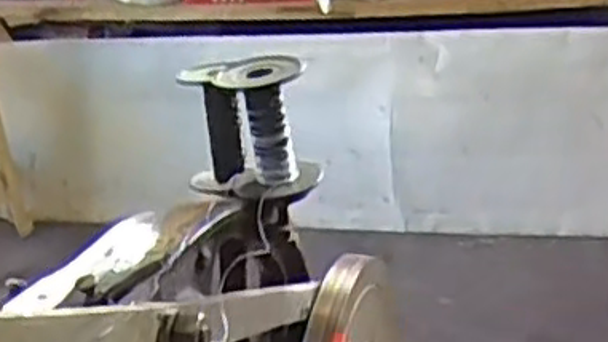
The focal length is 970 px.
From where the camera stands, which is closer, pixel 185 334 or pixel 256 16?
pixel 185 334

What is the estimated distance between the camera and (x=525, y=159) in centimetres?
161.0

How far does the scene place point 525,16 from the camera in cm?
152.9

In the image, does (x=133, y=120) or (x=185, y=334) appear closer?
(x=185, y=334)

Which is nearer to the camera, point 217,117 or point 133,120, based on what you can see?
point 217,117

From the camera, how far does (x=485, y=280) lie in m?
1.636

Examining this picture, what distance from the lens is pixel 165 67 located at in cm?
161.2

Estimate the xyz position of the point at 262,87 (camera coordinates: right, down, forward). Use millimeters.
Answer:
(-18, -36, 413)

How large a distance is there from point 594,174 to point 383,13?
436 millimetres

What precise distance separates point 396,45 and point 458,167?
0.754 ft

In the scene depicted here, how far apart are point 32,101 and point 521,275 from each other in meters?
0.882

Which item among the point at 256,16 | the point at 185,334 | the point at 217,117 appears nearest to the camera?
the point at 185,334

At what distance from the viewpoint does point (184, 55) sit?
5.256ft

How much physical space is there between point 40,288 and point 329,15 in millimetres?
1313

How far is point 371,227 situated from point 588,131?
464mm

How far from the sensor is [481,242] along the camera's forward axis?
1773 mm

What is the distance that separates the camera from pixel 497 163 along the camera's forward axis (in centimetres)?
163.9

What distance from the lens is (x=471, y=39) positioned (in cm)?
157.5

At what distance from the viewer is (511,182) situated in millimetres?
1669

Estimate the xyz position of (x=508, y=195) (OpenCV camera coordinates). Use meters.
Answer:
(0.350, 0.043, 1.703)

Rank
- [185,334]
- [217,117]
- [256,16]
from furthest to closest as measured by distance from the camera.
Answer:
1. [256,16]
2. [217,117]
3. [185,334]

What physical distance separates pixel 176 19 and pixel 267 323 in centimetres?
127.4

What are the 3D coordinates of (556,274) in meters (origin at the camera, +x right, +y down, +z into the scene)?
(0.416, 0.171, 1.642)
